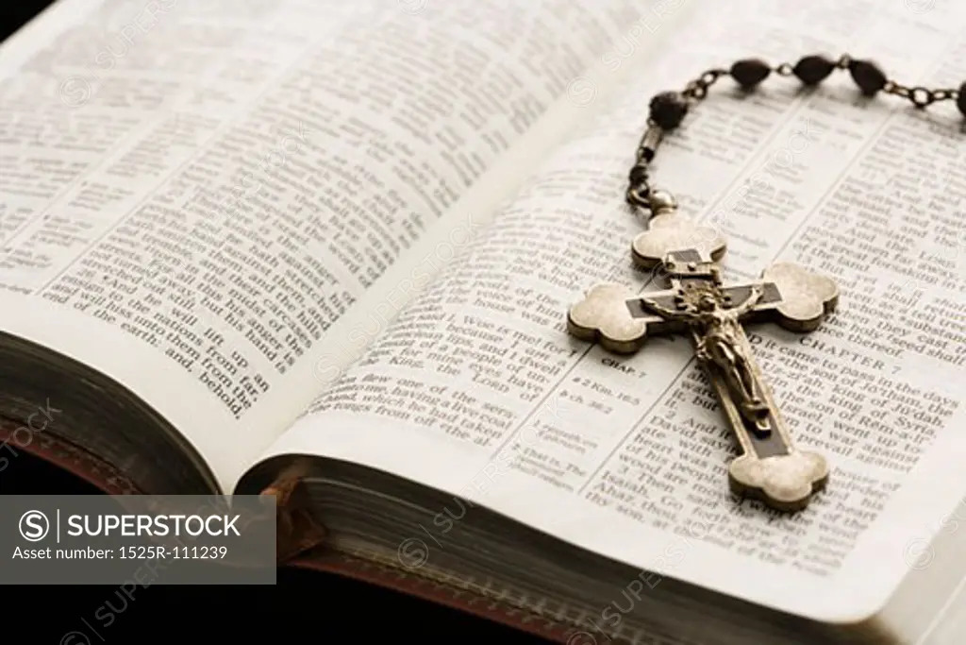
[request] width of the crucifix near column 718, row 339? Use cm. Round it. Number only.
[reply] 3
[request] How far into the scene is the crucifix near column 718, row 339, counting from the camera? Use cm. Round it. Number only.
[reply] 27
